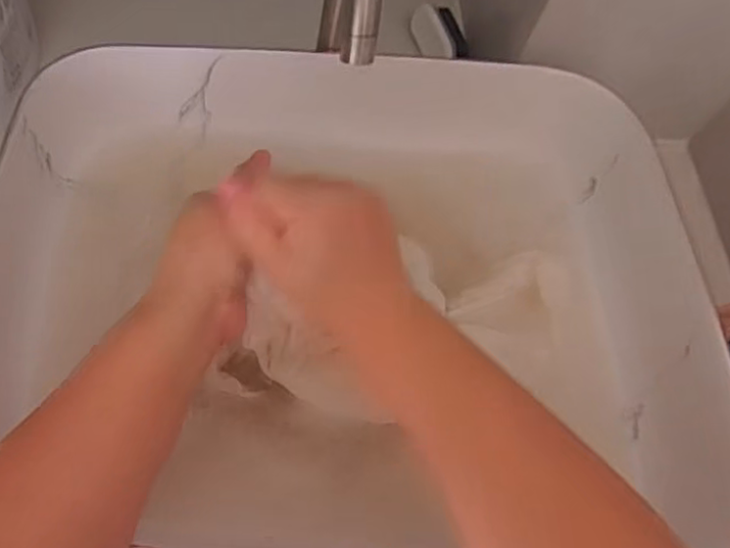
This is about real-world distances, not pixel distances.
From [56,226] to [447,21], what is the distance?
0.477 metres

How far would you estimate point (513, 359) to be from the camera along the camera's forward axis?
0.542m

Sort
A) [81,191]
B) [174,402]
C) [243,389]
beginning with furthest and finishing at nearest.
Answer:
[81,191], [243,389], [174,402]

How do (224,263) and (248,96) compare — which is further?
(248,96)

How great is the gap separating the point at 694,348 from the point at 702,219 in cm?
27.4

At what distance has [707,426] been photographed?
0.475 metres

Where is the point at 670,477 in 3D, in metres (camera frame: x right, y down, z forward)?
(0.192, 0.133, 0.492)

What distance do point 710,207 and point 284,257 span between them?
0.532 meters

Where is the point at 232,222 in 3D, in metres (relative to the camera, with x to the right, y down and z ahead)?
(-0.074, -0.028, 0.344)

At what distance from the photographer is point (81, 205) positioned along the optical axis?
54.3 cm

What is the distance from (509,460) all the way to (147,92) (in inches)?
16.08

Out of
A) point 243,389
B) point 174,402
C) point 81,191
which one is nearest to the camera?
point 174,402

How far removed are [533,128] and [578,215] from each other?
83 mm

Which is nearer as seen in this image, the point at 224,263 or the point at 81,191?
the point at 224,263

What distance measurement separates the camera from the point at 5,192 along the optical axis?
440mm

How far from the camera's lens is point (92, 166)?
21.23 inches

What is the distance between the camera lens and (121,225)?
573 mm

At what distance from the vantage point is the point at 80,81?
0.504 meters

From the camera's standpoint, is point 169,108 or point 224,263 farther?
point 169,108

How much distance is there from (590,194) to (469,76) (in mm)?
146

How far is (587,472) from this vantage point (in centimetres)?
36.0

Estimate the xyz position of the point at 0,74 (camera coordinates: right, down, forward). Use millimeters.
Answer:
(-348, -190, 557)

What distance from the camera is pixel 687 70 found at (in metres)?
0.673
